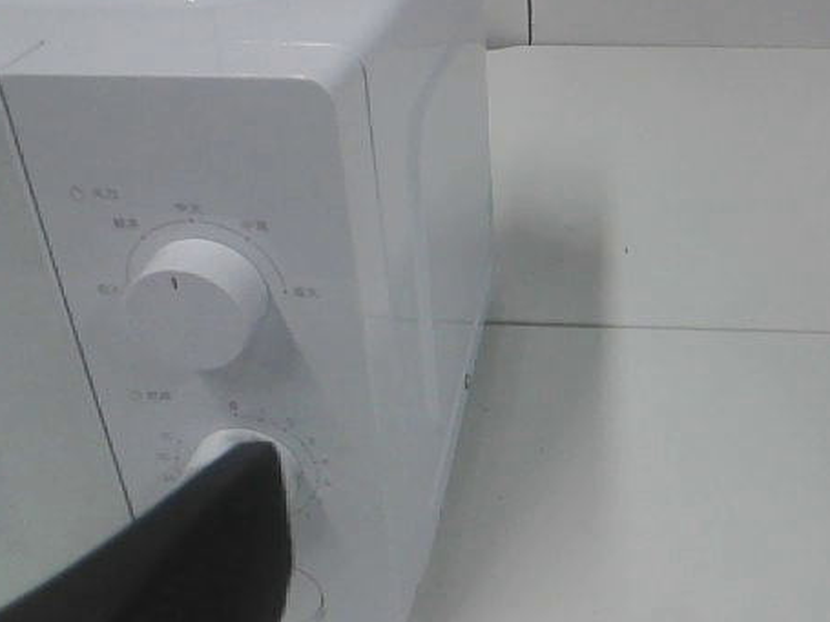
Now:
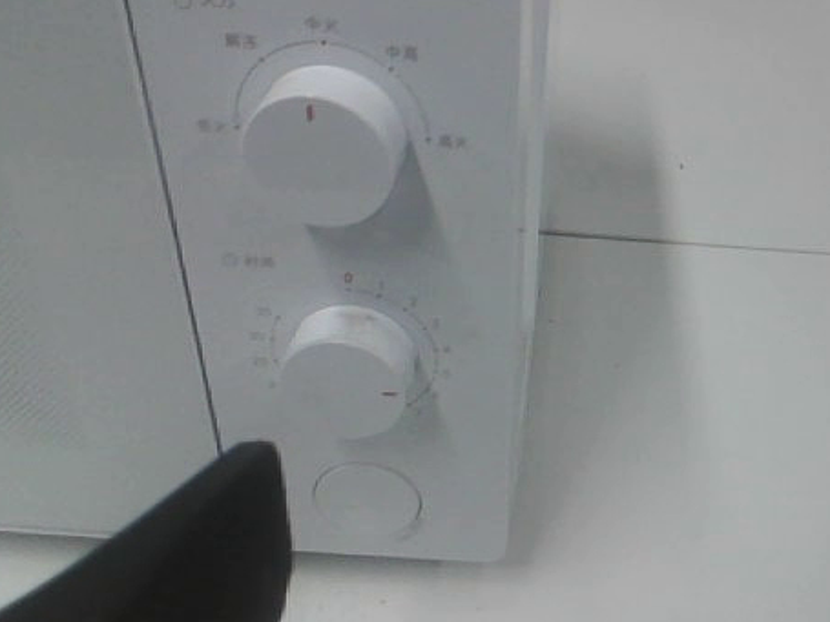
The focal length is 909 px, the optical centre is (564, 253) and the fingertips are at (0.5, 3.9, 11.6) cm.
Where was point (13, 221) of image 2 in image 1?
out of view
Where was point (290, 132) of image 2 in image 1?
[161, 298]
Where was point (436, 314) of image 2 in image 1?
[311, 433]
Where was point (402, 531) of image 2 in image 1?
[309, 620]
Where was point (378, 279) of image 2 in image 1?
[259, 406]
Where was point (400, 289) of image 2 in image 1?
[278, 413]
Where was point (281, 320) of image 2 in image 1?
[182, 442]
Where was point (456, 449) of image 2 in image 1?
[346, 547]
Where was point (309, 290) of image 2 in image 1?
[202, 417]
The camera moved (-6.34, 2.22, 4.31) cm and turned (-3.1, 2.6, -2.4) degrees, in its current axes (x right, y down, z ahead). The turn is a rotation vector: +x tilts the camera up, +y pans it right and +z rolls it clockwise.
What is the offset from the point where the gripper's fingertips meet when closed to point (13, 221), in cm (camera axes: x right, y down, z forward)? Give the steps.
In image 1: out of view, so can't triangulate
Depth by eye ≈ 25.3 cm
Right of the camera ≈ -15.1 cm
Down from the camera ≈ -0.9 cm
From the fingertips = (right, down, depth) - fingertips = (-15.1, -0.9, 25.3) - (0.5, 3.9, 11.6) = (-15.6, -4.8, 13.7) cm
If I closed now, would that point be between the fingertips? no
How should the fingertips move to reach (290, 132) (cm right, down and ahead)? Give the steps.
In image 1: (161, 298)
Lens distortion: small
Without the rotation = (161, 298) rotated by (3.1, -2.6, 2.4) degrees = (110, 231)
Shift in x = 110 - 290 = -180 px
Pixels from centre = 110 - 564 = -454 px
Depth = (focal length * move right - pixels from centre * move ahead) / shift = (909 * (-6.34) - (-454) * 4.31) / (-180) = (-5763.06 - (-1956.74)) / (-180) = -3806.32 / (-180) = 21.1 cm
Right of the camera = (x - centre x) * depth / focal length = (290 - 564) * 21.1 / 909 = -6.4 cm
Down from the camera = (y - centre y) * depth / focal length = (132 - 253) * 21.1 / 909 = -2.8 cm
From the fingertips = (right, down, depth) - fingertips = (-6.4, -2.8, 21.1) - (0.5, 3.9, 11.6) = (-6.9, -6.7, 9.5) cm
If I closed now, would that point be between the fingertips? no
